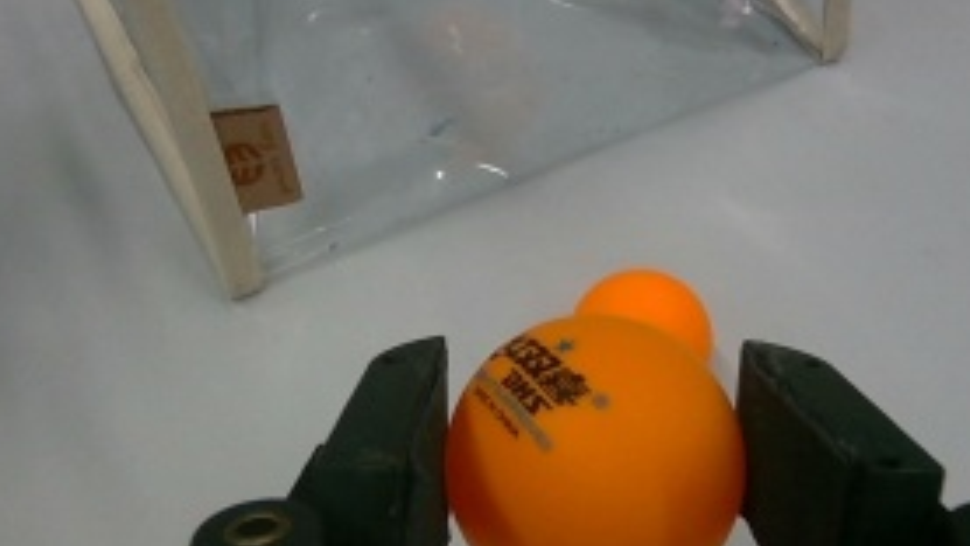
Along the camera's depth axis, is the brown label seen at (x=250, y=127) closer or farther than the orange ball seen at (x=590, y=442)?
Farther
Toward which side of the frame must the brown label seen at (x=250, y=127) be moved to get to the orange ball seen at (x=590, y=442)? Say left or right.
Right
If someone slid the brown label seen at (x=250, y=127) over to the orange ball seen at (x=590, y=442), would it travel up or down in the frame?
Down
Is the brown label seen at (x=250, y=127) skinnier than 3 cm? Return a boolean.
True
